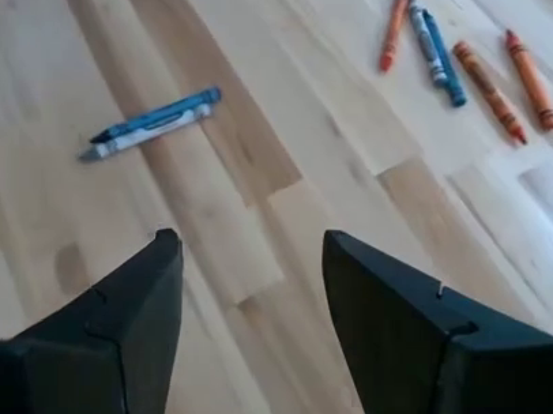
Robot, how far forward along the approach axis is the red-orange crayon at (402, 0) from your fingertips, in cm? About 28.9 cm.
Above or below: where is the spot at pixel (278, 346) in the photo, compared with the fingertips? Below.
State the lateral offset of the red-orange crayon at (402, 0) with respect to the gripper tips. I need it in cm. 13.8 cm right.
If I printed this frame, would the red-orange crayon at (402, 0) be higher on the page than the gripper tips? Yes.
